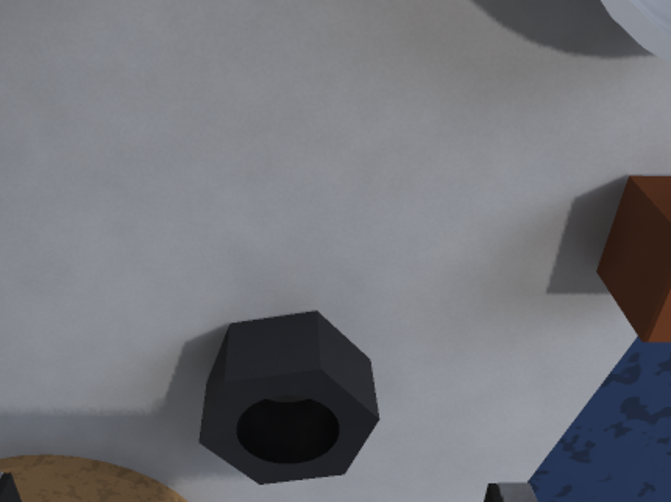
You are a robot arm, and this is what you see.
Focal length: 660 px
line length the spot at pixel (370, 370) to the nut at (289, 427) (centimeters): 2.7
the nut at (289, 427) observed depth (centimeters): 17.5
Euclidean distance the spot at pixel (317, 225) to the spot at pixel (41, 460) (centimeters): 11.3
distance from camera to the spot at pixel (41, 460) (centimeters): 18.8
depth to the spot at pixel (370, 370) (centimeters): 17.0
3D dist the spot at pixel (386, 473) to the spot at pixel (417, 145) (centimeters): 11.0
